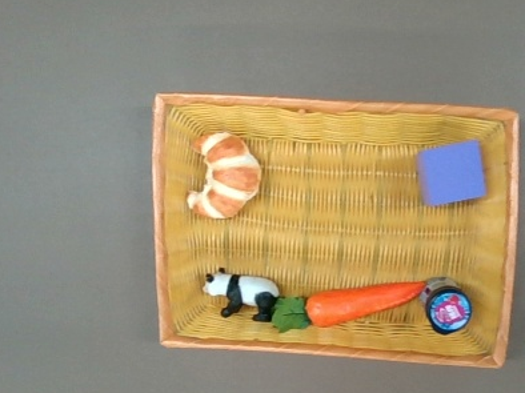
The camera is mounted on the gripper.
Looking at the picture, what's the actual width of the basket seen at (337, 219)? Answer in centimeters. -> Around 27.9 cm across.
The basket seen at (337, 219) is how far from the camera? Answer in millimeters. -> The basket seen at (337, 219) sits about 625 mm away.
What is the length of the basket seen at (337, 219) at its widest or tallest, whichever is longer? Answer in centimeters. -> Estimated 39.8 cm.
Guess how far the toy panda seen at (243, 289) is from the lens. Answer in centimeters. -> The camera is 61.3 cm from the toy panda seen at (243, 289).
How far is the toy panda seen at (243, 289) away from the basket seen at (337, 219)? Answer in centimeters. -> Roughly 14.1 cm in a straight line.
